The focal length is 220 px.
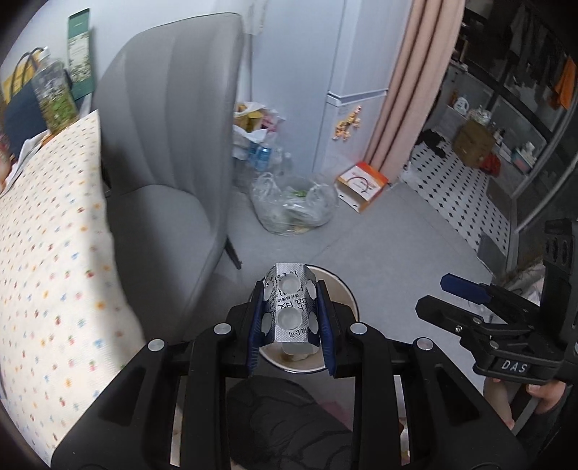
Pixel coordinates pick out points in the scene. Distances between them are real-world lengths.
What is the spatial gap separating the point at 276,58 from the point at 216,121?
695 mm

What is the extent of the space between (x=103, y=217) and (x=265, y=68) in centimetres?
97.0

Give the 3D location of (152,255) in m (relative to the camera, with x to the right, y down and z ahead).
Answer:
(-0.322, 0.056, 0.453)

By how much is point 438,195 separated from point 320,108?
1156 millimetres

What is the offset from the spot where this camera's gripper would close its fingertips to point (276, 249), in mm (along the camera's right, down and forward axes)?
(-54, 43, 862)

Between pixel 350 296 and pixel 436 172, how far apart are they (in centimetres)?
164.6

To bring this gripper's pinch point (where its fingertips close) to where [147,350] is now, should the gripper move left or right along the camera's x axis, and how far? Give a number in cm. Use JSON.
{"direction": "left", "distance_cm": 5.1}

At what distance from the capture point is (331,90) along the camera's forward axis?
2.242 feet

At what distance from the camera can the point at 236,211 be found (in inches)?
42.78

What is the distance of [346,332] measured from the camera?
77 millimetres

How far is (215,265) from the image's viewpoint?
496 millimetres

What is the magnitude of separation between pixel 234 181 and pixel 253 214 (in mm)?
237

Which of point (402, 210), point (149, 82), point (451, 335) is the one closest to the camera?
point (149, 82)

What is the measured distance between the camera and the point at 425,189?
135.6cm

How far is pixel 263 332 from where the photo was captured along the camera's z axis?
3.51 inches

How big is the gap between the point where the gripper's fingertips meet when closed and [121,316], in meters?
0.145

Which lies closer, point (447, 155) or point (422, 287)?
point (422, 287)

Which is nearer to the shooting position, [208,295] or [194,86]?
[194,86]

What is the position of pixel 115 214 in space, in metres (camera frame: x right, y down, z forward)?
(-0.501, -0.051, 0.501)

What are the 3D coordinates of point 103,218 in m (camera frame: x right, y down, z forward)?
(-0.211, -0.015, 0.188)

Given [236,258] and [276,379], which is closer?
[276,379]

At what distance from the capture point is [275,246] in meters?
1.000

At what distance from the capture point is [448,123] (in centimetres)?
188.0

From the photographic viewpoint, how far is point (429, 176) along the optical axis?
1.459 m

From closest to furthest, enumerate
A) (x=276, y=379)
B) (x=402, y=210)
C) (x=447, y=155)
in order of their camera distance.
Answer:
(x=276, y=379) < (x=402, y=210) < (x=447, y=155)

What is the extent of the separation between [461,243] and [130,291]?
164.5 centimetres

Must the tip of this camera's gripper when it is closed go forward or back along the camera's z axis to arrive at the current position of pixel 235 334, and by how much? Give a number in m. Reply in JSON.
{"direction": "back", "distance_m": 0.055}
